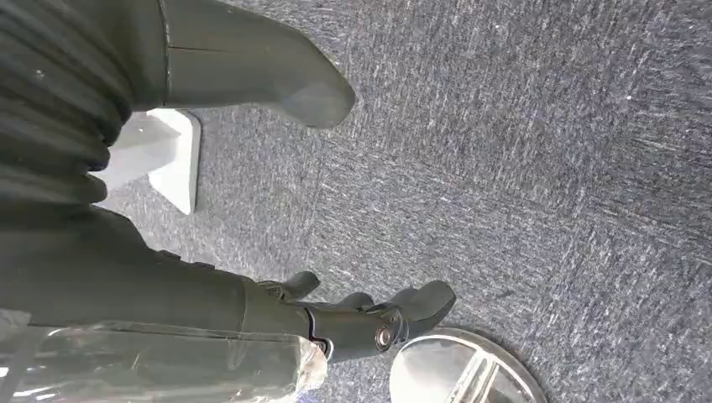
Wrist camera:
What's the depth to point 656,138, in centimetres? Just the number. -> 41.4
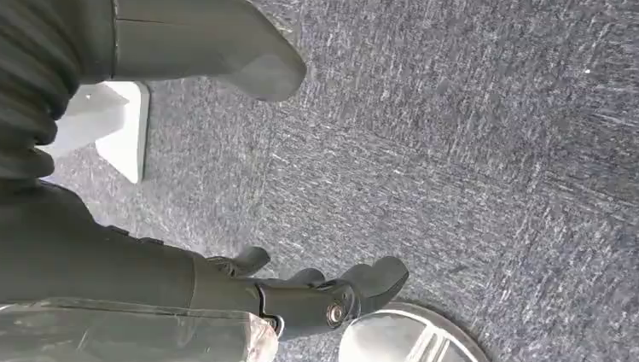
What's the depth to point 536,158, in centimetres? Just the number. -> 47.0
